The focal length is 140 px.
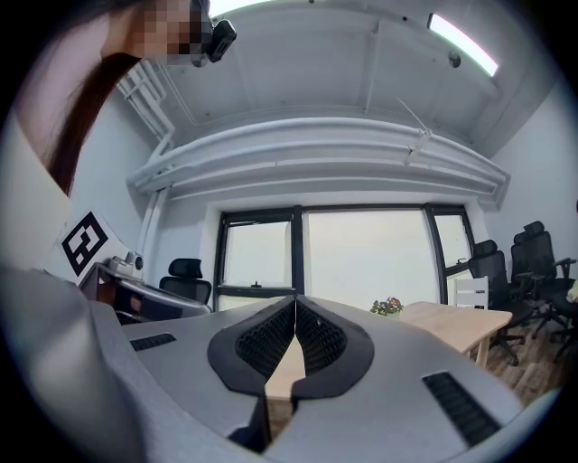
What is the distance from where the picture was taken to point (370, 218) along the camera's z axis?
4.737 ft

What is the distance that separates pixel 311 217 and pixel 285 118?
4.442 feet

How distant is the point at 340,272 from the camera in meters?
1.314

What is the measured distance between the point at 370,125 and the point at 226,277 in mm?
1926

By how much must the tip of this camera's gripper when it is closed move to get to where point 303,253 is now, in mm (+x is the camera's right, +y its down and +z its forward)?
(95, 182, 1262)

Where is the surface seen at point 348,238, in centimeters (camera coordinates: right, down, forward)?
(56.8, 8.4, 140.8)

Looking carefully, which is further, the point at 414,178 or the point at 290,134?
the point at 414,178

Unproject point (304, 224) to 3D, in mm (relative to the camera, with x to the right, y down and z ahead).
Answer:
(103, -62, 1465)

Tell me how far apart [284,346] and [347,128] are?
1126 mm

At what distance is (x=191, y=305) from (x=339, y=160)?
1.347m

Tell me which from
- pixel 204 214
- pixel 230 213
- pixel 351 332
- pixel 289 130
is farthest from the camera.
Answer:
pixel 230 213

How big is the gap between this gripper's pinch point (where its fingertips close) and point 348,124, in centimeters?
109.2

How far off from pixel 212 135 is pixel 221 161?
24.1cm

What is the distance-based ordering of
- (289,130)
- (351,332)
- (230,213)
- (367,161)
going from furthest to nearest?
(230,213)
(367,161)
(289,130)
(351,332)

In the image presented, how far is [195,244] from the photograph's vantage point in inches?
45.68

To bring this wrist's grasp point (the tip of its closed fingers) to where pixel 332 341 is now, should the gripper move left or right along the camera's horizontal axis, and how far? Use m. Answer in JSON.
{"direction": "right", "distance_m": 0.027}

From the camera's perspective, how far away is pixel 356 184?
121.0 cm

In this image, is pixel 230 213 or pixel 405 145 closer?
pixel 405 145

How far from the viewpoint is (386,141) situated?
86.2 cm

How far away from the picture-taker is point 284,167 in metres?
1.229

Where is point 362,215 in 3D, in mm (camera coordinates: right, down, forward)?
(770, -170, 1464)

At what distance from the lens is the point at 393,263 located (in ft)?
4.172

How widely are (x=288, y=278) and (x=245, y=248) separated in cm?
58.2

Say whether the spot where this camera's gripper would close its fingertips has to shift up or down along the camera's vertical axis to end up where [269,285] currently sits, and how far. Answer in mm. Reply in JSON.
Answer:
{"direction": "down", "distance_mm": 509}

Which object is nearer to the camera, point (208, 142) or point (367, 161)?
point (208, 142)

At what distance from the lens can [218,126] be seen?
157.9 centimetres

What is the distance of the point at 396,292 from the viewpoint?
3.874 ft
